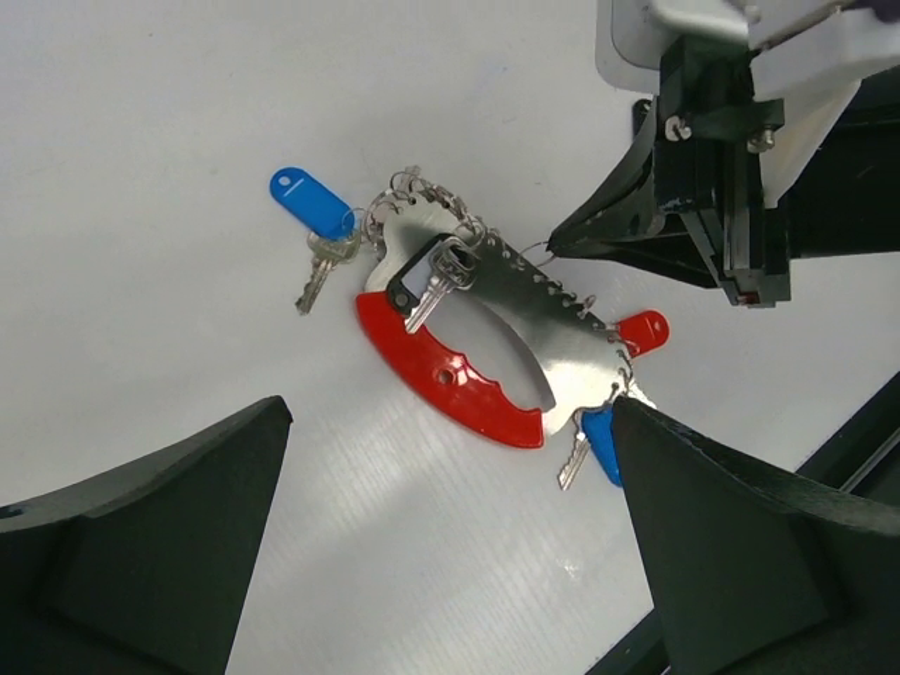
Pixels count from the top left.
> The blue tag at (x=311, y=203) length? I need it in inches.
Best guess, 1.9 in.
> Can I get the width of the blue tag at (x=311, y=203)? I need it in inches.
Probably around 0.8 in.
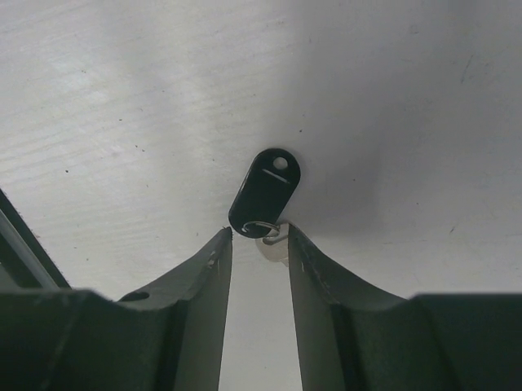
> Can I get the width of the black tag? I need it in inches.
Probably around 0.8 in.
